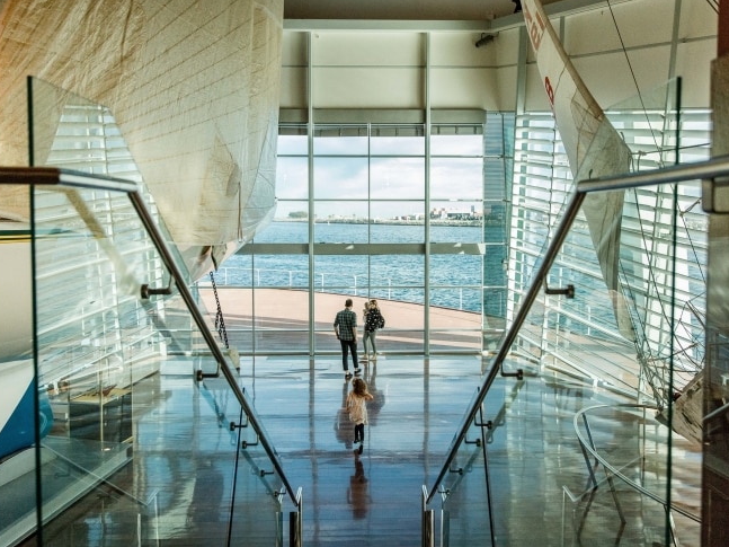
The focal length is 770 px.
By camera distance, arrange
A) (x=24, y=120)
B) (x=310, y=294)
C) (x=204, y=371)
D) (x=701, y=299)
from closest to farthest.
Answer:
(x=24, y=120) → (x=204, y=371) → (x=701, y=299) → (x=310, y=294)

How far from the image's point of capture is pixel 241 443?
4.33 m

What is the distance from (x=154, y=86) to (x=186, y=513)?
8.88 ft

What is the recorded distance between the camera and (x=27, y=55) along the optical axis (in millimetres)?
4121

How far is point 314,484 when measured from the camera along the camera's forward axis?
7.66 m

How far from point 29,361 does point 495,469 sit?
8.58ft

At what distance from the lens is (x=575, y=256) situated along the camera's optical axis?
2.60m

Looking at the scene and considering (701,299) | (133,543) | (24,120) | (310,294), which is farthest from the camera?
(310,294)

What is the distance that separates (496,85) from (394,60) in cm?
197

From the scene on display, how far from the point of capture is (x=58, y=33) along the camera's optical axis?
4.18m

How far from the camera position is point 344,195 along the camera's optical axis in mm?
66905

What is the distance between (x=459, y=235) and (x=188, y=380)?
6295 cm

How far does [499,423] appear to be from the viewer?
3.84 meters

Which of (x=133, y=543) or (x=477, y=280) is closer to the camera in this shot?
(x=133, y=543)

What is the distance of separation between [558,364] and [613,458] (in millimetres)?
720

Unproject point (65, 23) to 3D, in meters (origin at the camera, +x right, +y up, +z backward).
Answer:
(-1.60, 1.34, -4.19)

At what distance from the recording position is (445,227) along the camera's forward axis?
227ft

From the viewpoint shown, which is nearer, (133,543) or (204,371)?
(133,543)

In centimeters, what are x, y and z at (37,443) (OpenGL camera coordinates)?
(-77, -40, -184)

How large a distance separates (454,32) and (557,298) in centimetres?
1220

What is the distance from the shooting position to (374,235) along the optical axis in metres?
76.7

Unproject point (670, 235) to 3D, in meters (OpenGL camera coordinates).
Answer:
(0.75, 0.09, -1.86)

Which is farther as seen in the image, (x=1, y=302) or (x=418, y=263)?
(x=418, y=263)
